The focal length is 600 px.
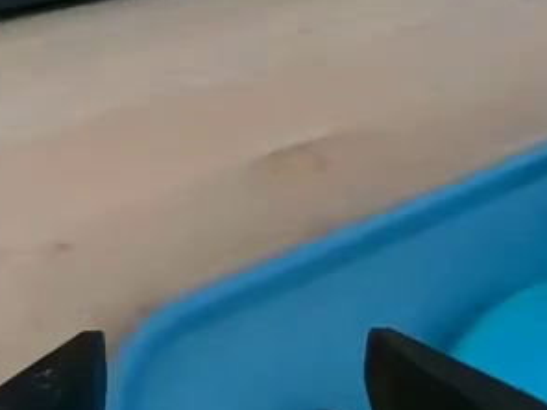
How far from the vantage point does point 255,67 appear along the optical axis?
1.197ft

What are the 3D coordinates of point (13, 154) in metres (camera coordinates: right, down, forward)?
(-0.132, -0.026, 0.290)

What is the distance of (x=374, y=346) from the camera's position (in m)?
0.105

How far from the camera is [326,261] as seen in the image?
13.49 inches

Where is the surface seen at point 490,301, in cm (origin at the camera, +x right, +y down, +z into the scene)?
(13.4, 6.2, 39.4)

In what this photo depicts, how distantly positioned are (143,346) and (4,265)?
7.9cm

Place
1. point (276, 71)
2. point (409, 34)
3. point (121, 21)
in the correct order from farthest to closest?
point (409, 34) > point (276, 71) > point (121, 21)

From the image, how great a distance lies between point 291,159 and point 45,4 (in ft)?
0.527

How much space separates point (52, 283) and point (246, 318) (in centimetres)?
10.5

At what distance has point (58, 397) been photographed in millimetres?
70

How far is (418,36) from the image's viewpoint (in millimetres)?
429

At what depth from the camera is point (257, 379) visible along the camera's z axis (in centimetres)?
31.6

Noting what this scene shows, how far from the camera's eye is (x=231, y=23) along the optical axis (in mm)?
366

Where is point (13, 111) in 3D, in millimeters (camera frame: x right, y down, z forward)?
(-134, -48, 296)

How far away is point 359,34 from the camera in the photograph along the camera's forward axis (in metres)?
0.406

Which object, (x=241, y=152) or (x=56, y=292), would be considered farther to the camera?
(x=241, y=152)

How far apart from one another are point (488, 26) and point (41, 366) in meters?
0.447

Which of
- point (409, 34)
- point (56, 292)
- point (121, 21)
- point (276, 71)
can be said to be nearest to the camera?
point (56, 292)

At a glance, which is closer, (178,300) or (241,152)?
(178,300)

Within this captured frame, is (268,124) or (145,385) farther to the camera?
(268,124)

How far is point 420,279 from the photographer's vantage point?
0.376 meters

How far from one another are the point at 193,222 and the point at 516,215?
0.734ft

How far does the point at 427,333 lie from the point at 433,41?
0.198 m
